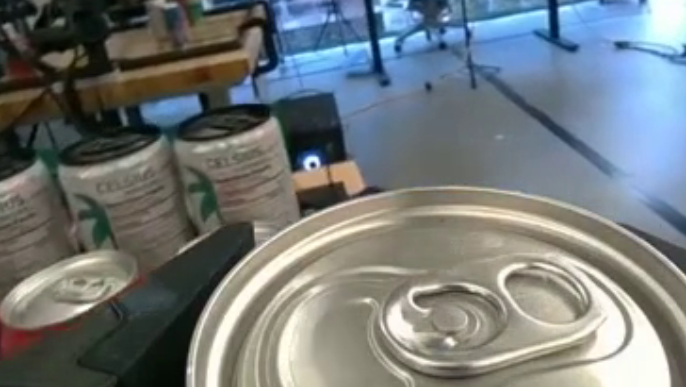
**Next: the spot at pixel (443, 2) or the spot at pixel (189, 33), which is closer to the camera?**
the spot at pixel (189, 33)

**does the spot at pixel (328, 372) exceed 200 millimetres in distance from the camera
Write 1 for yes and 0 for no.**
0

**What distance separates the spot at pixel (541, 301) from the camera? Roughly is fine. Say it as you would aloud.**
seventy-seven millimetres

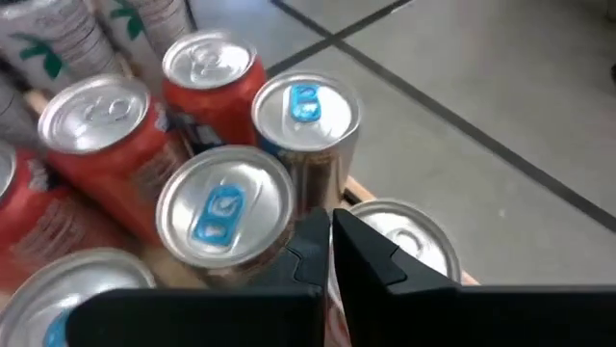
**Next: the spot at pixel (482, 29) or the spot at pixel (442, 173), which is closer to the camera?**
the spot at pixel (442, 173)

**does the spot at pixel (372, 114) exceed 800 millimetres in distance from the camera
Write 1 for yes and 0 for no.**
1

**What distance separates the spot at pixel (57, 138) from the camera? Roughly is fine. Say it as you would aloud.**
one hundred fifty-three millimetres

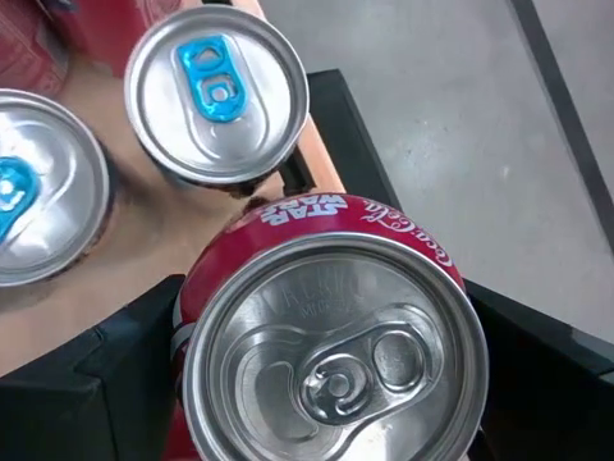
**Next: the spot at pixel (582, 133) or the spot at pixel (449, 377), which is closer to the camera?**
the spot at pixel (449, 377)

**does the spot at pixel (596, 283) exceed 900 millimetres in distance from the camera
Write 1 for yes and 0 for no.**
1

**What distance separates the spot at pixel (241, 110) from the camera? Roughly is fine. Say it as you would aloud.**
one hundred twenty-one millimetres

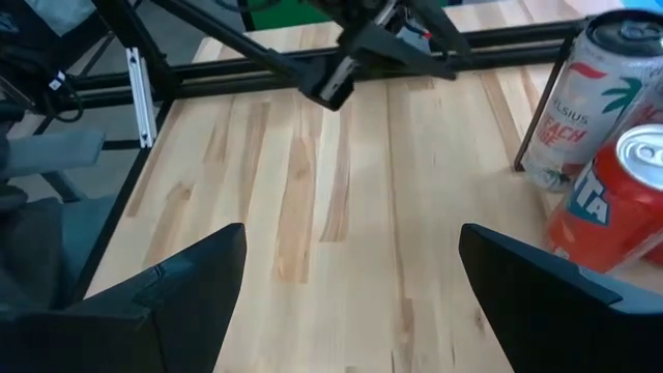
**Next: the spot at pixel (266, 240) or the spot at pixel (450, 352), which is closer to the camera?**
the spot at pixel (450, 352)

**does the spot at pixel (567, 234) exceed 500 millimetres in distance from the camera
Write 1 for yes and 0 for no.**
0

**What distance separates the spot at pixel (397, 89) from the camera? Roughly is fine. Say it as you would aloud.**
five hundred twenty-three millimetres

